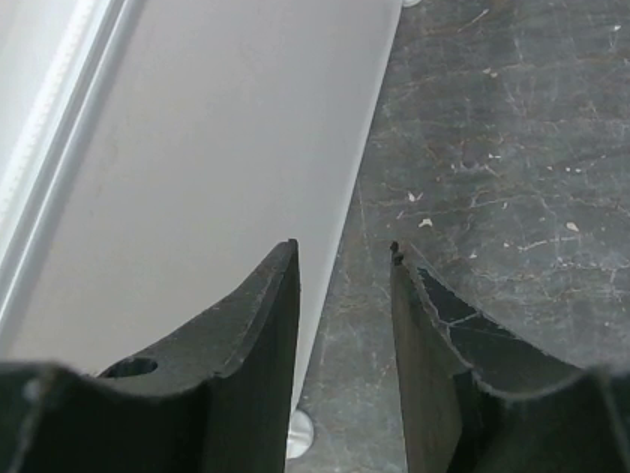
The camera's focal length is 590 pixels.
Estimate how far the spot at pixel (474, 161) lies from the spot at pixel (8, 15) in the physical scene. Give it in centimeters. 34.9cm
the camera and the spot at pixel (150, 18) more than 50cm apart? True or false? False
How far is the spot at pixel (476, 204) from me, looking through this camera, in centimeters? 46.1cm
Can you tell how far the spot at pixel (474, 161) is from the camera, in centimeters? 47.1cm
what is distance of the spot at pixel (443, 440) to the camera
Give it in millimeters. 66mm
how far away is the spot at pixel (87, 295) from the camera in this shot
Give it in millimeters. 224mm
